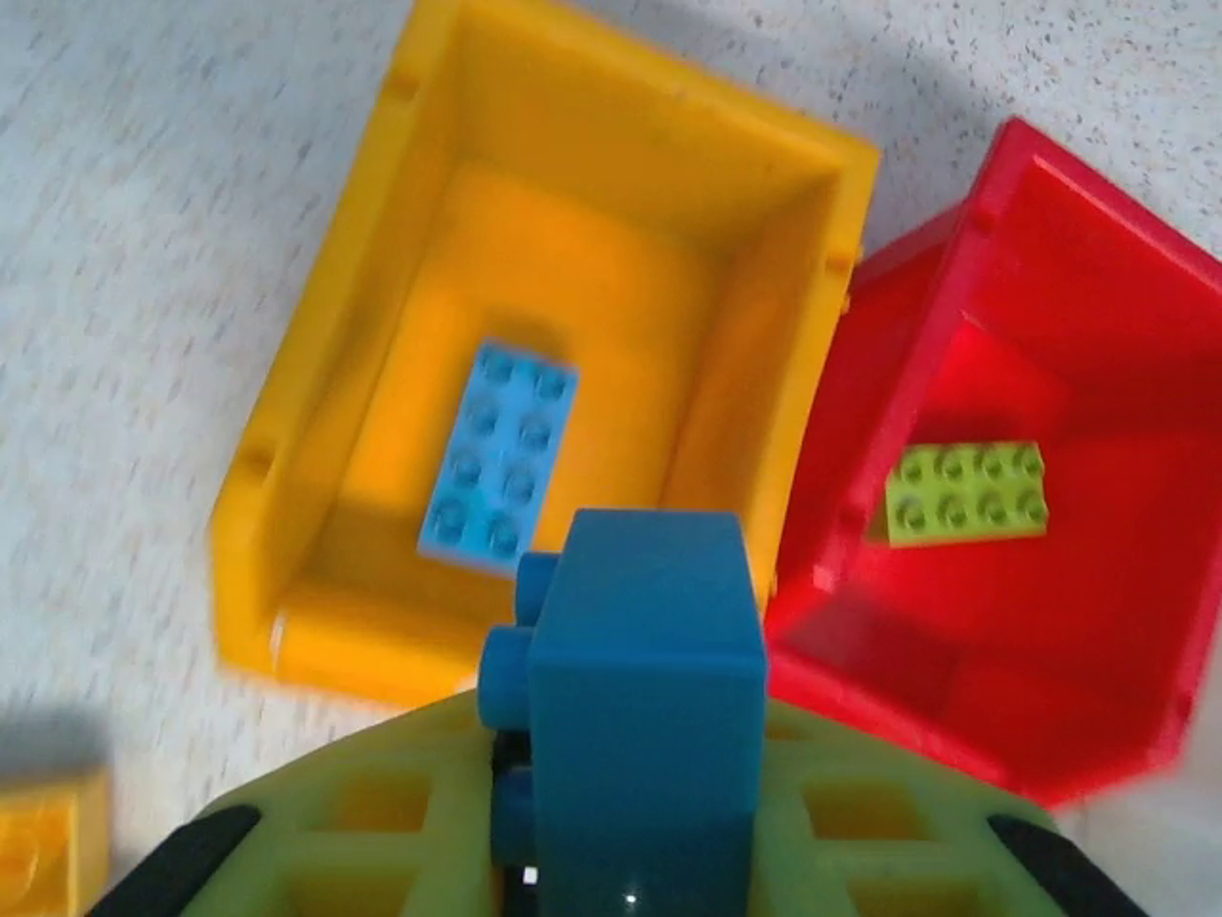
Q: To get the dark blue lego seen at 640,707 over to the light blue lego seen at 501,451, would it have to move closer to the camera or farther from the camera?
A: farther
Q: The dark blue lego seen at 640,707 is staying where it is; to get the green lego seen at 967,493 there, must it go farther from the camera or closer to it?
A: closer
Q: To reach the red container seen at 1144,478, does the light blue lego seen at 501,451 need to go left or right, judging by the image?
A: right
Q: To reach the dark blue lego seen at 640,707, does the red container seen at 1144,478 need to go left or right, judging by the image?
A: left
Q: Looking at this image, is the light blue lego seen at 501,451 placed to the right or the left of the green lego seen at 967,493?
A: left
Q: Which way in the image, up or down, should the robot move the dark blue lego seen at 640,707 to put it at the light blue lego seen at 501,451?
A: up
